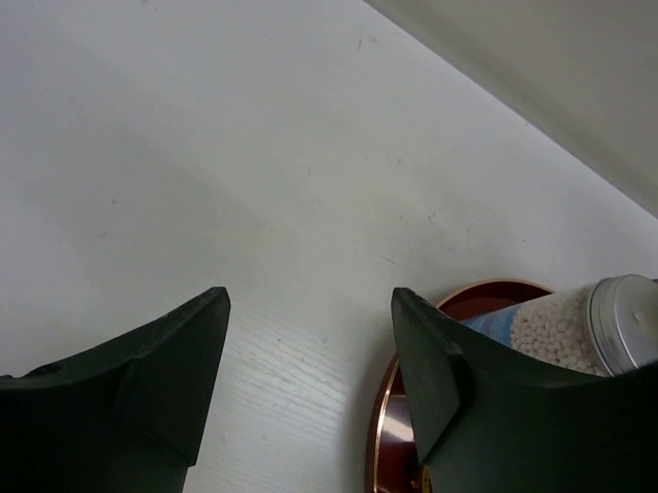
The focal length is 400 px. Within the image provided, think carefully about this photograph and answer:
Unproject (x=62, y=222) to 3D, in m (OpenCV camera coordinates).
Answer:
(-0.157, -0.018, 0.240)

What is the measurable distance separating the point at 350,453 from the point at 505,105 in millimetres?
424

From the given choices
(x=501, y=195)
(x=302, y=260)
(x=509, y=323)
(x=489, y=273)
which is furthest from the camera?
(x=501, y=195)

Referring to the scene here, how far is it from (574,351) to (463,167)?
249 millimetres

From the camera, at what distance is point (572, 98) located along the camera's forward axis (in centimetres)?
46.8

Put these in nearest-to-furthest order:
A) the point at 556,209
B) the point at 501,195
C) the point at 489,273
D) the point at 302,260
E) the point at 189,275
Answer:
the point at 189,275 < the point at 302,260 < the point at 489,273 < the point at 501,195 < the point at 556,209

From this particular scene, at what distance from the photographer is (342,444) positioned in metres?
0.264

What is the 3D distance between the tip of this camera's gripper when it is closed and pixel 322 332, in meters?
0.141

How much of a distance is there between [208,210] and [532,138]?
0.395 meters

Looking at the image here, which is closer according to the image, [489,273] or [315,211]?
[315,211]

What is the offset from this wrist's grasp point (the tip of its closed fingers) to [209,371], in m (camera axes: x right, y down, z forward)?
(-0.031, 0.021, -0.023)

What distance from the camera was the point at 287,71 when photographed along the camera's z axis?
352mm

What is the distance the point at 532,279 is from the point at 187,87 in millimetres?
356

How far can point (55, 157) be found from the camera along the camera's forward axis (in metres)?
0.251

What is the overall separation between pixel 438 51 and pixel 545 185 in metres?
0.196

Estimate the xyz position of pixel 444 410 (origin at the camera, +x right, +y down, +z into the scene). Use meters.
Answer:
(0.027, 0.034, 0.086)

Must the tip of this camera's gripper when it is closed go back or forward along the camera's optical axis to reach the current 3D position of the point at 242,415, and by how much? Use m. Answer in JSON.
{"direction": "forward", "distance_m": 0.096}

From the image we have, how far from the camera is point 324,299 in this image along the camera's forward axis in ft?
0.964

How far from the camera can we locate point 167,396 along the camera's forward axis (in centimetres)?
9.3

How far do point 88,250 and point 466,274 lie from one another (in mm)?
295

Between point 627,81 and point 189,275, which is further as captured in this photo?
point 627,81

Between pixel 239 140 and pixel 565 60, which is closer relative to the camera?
pixel 239 140

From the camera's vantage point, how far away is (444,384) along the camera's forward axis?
0.285 ft

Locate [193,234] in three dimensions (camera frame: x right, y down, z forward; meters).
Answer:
(-0.086, -0.012, 0.270)

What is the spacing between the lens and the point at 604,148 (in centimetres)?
50.5

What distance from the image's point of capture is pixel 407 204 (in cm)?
35.7

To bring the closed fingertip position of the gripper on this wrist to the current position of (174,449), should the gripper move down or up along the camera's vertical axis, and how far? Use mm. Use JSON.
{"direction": "down", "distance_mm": 32}
